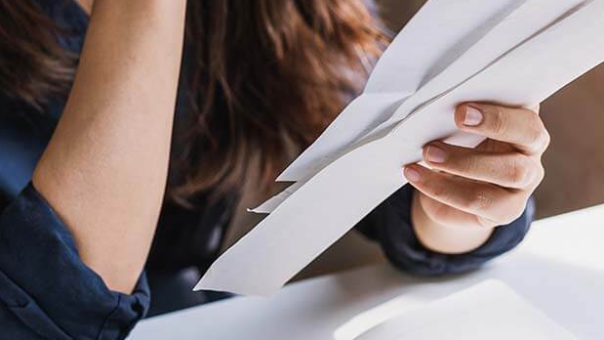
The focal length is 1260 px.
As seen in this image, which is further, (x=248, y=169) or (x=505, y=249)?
(x=248, y=169)

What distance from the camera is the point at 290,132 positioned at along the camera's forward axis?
3.90 ft

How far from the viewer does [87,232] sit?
85 centimetres

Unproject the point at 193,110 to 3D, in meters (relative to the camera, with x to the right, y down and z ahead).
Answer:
(-0.10, -0.05, 1.16)

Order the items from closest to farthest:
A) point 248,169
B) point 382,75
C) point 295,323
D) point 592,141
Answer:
1. point 382,75
2. point 295,323
3. point 248,169
4. point 592,141

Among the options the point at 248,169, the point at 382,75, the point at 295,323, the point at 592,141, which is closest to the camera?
the point at 382,75

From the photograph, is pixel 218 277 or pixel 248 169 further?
pixel 248 169

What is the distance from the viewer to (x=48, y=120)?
1.07 meters

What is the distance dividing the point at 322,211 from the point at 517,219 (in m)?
0.24

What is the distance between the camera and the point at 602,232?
3.34ft

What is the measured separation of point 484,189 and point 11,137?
0.41 metres

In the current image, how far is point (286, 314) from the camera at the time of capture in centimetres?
93

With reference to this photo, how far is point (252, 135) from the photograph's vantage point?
1.19 meters

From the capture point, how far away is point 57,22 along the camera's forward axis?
105cm

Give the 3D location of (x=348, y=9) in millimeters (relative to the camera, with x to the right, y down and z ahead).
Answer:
(45, -153, 1197)

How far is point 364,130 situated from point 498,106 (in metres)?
0.08

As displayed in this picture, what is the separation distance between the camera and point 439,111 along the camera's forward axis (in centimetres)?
75

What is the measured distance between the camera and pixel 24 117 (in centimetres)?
105

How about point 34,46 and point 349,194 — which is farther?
point 34,46

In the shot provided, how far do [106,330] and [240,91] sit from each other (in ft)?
1.30

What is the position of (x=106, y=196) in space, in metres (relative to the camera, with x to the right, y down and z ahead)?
(-0.13, 0.02, 0.85)

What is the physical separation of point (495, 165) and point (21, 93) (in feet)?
1.34

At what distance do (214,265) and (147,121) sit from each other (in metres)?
0.13
